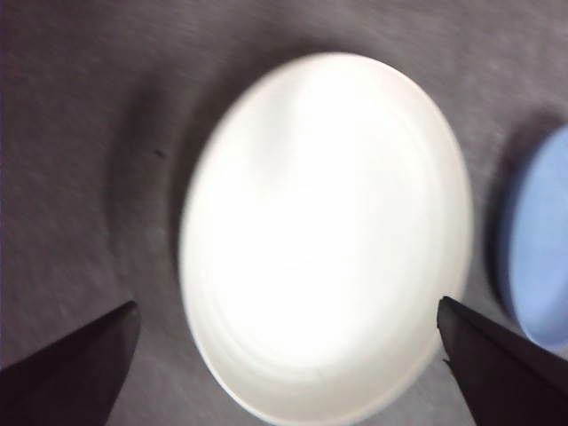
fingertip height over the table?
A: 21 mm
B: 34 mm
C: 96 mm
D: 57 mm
C
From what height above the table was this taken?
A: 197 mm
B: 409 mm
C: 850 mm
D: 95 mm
A
